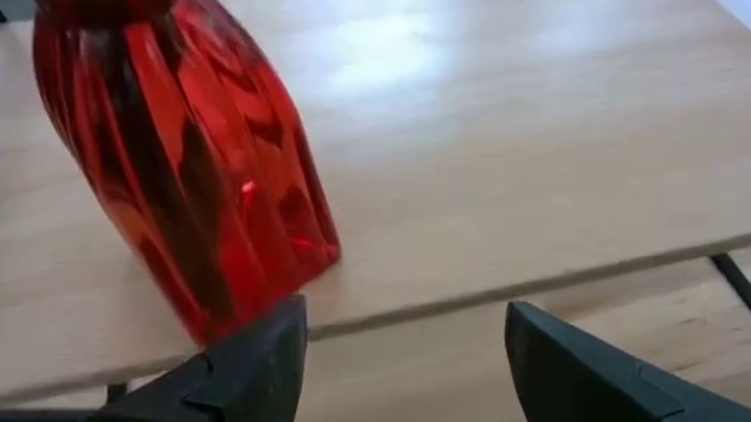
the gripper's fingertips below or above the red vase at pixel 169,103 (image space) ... below
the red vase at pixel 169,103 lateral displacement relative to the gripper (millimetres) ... 56 left
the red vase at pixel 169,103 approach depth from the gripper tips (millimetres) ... 13
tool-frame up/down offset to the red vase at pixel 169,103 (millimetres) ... 49 up
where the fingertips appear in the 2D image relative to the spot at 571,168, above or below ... below
